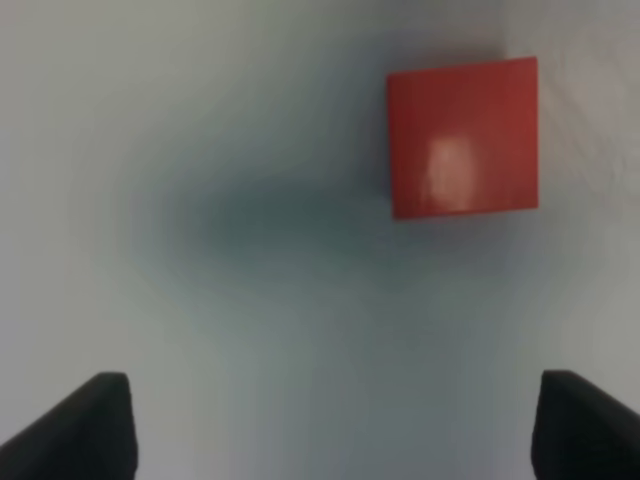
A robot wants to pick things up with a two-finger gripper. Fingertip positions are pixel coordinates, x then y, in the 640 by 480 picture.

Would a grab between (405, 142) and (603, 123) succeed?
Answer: No

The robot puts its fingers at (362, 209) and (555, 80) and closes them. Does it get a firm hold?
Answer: Yes

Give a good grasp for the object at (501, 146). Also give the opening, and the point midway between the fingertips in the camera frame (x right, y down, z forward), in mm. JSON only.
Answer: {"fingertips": [[351, 149], [551, 128]], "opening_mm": 64, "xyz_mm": [41, -34, 200]}

